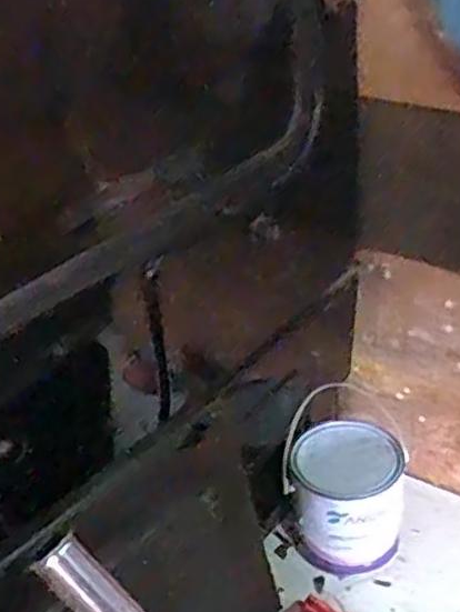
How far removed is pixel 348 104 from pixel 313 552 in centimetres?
55.5

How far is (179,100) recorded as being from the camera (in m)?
0.962

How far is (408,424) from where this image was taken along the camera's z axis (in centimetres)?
105.1

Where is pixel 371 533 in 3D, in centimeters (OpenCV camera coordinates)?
(17.6, 28.2, 89.7)

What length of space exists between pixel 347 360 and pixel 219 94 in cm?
39.1

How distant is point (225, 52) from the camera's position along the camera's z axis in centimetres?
86.6

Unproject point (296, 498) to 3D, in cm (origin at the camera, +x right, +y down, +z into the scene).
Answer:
(8.3, 24.1, 91.9)

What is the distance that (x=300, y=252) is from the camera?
0.988 meters

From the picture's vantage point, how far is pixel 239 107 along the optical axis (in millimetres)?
903

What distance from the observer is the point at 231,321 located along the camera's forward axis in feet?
3.642

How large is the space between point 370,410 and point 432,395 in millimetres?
104

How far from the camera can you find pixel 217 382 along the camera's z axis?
1178mm

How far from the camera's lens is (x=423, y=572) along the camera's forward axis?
0.940 metres

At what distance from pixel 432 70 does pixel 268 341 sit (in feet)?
1.488

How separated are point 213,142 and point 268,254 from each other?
0.511 ft

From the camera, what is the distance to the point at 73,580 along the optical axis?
0.381m

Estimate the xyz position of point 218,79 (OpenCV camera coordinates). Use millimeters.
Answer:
(-10, -247, 898)
